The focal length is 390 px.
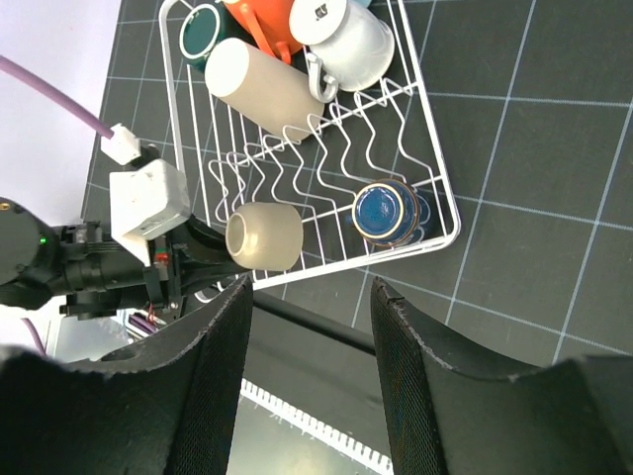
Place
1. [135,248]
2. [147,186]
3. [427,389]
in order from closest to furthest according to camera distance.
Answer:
1. [427,389]
2. [147,186]
3. [135,248]

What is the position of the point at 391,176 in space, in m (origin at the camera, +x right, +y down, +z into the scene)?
(0.086, -0.071, 0.456)

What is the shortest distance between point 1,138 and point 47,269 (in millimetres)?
609

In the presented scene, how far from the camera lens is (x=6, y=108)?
2.259 ft

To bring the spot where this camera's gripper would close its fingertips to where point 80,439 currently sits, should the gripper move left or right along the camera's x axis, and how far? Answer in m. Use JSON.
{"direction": "left", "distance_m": 0.025}

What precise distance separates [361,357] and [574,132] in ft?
1.068

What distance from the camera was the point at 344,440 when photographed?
468mm

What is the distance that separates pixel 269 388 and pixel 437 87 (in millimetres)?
435

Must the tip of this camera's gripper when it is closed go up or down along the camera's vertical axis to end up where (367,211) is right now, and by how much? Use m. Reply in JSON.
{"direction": "up", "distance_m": 0.042}

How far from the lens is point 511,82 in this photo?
0.393 metres

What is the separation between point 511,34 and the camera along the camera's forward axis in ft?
1.297

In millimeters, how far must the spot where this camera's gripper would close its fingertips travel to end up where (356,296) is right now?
332

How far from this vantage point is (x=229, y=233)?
0.357m

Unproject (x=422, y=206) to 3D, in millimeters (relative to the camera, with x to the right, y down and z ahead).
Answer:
(112, -33, 413)

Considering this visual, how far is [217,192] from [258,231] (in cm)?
28.8

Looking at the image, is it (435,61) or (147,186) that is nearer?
(147,186)

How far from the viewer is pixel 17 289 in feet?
0.845

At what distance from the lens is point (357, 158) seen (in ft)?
1.571

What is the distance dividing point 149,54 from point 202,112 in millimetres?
194

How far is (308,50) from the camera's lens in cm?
52.6

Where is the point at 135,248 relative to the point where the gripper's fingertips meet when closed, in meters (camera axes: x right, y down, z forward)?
(-0.128, -0.010, 0.127)

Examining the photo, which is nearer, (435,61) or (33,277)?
(33,277)

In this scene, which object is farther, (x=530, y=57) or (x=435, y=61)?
(x=435, y=61)

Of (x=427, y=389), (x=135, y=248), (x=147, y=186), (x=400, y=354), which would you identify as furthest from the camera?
(x=135, y=248)

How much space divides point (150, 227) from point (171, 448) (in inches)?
8.48

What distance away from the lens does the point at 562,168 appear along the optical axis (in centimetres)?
36.8

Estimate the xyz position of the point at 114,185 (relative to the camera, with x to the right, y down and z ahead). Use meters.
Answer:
(-0.136, -0.034, 0.257)
